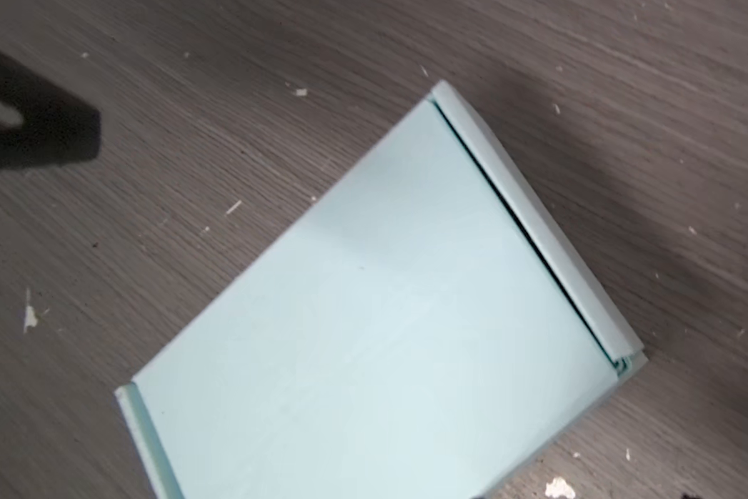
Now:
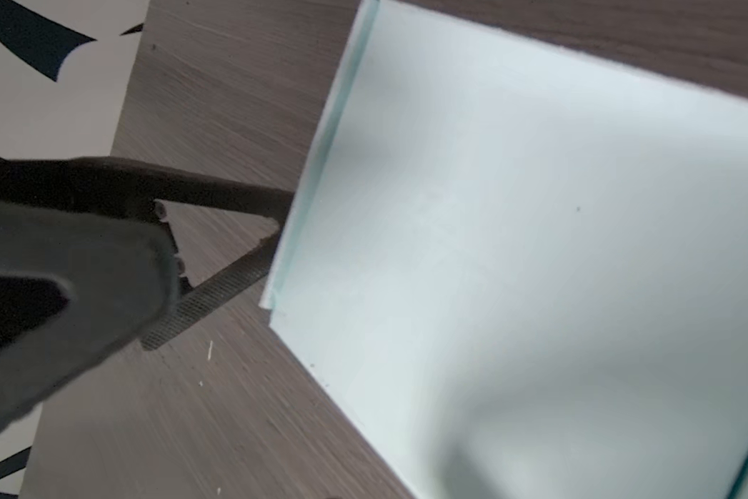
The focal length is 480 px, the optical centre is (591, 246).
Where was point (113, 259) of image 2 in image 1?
moved
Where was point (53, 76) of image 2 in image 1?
out of view
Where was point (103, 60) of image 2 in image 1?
out of view
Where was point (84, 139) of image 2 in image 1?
out of view
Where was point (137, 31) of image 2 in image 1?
out of view
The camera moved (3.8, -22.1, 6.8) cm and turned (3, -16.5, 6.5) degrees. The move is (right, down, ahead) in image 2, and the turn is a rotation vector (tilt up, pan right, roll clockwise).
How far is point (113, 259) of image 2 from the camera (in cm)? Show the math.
In image 1: it moved, so can't triangulate
Estimated depth ≈ 8.2 cm
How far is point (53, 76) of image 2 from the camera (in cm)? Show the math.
In image 1: out of view, so can't triangulate
Estimated depth ≈ 40.8 cm
